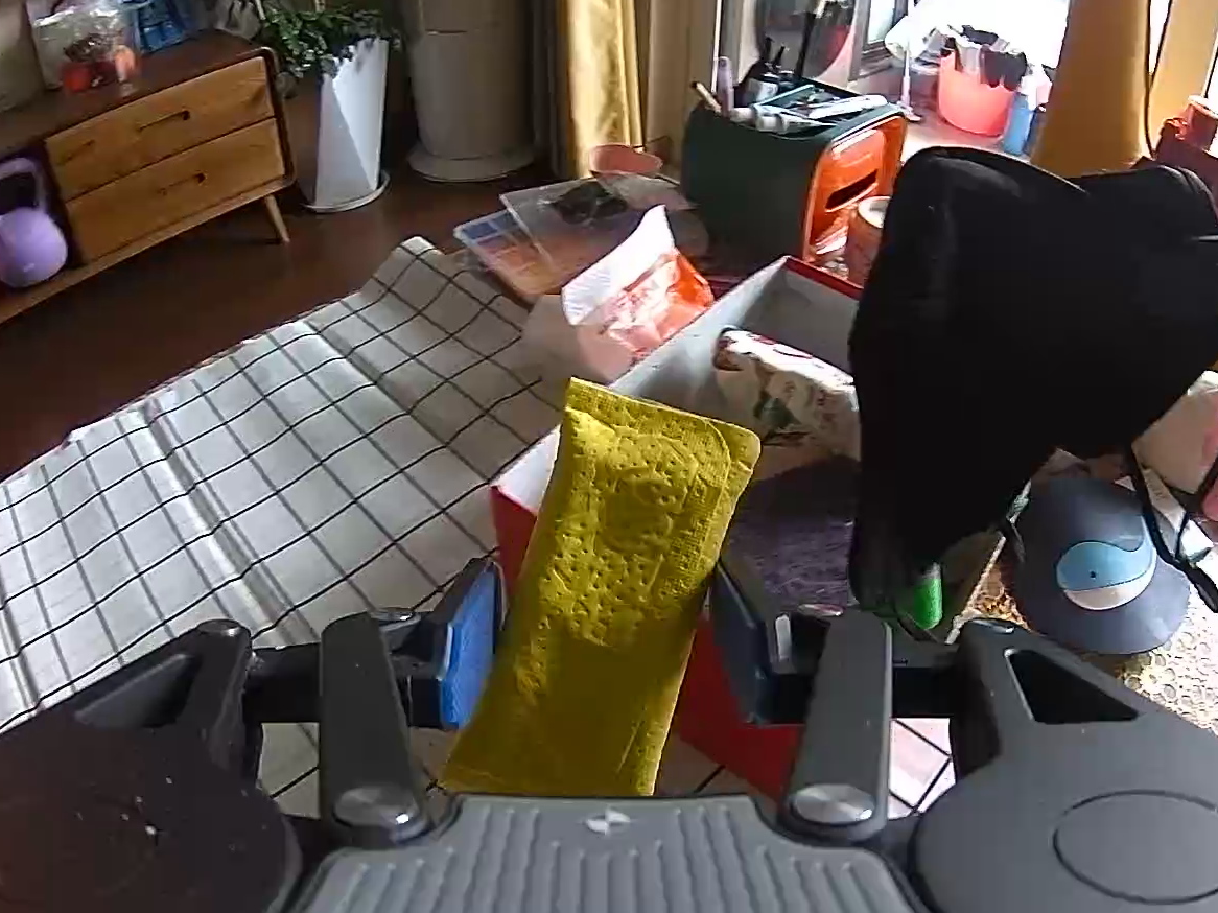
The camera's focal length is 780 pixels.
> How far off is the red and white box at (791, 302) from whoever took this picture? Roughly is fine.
about 0.51 m
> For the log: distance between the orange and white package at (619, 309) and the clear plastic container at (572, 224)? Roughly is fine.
about 0.16 m
